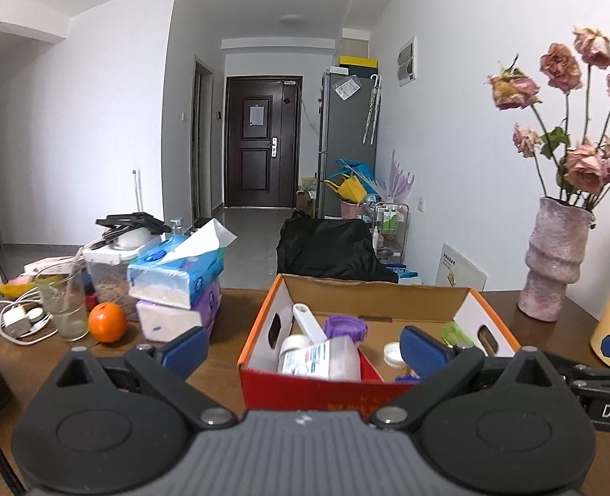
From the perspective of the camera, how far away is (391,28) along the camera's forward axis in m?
2.18

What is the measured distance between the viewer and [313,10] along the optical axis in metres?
2.77

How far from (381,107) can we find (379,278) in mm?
2048

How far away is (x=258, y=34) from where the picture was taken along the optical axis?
3.58 metres

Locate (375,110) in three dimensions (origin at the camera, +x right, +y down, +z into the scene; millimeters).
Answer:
(714, -1393, 2771)

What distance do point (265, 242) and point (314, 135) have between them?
7.260 ft

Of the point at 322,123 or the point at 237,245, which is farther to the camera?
the point at 237,245

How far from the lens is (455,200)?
1400 millimetres

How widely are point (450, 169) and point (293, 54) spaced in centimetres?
377.2

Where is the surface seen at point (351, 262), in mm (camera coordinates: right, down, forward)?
(244, 76, 1554)

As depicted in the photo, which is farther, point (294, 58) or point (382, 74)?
point (294, 58)

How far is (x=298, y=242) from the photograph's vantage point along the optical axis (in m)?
1.54

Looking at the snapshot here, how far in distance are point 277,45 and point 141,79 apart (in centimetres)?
249.1

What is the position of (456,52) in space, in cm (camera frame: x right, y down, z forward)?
(81.0, -105.4, 120.5)

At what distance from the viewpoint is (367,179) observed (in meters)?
2.27

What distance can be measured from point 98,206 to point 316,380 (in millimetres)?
3051

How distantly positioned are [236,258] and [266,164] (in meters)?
2.35

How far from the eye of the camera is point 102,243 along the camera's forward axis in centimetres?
42.8

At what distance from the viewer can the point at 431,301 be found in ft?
1.56

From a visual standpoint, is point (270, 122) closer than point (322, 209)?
No

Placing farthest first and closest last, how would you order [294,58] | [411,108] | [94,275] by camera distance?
[294,58], [411,108], [94,275]

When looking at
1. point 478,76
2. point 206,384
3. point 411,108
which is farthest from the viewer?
point 411,108

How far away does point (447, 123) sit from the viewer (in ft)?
4.69
